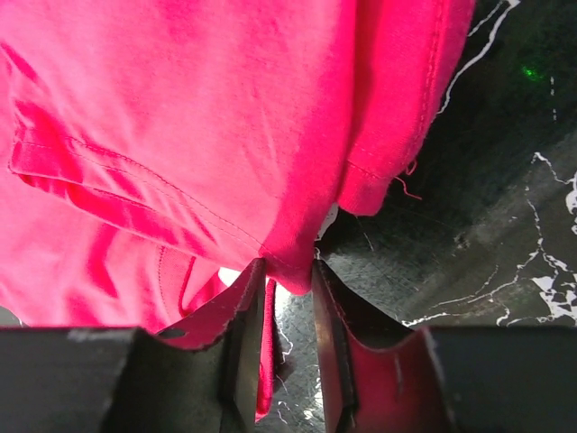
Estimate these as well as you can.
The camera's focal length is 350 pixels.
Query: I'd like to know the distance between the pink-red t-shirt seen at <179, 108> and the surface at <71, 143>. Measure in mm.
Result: 71 mm
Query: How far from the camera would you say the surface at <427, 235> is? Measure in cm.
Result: 13.7 cm
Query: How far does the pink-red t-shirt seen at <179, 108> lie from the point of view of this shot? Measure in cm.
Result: 12.2 cm
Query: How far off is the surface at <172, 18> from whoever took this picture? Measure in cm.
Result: 10.6 cm
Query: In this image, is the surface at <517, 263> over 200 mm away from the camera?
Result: nope
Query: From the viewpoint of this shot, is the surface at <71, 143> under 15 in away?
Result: yep
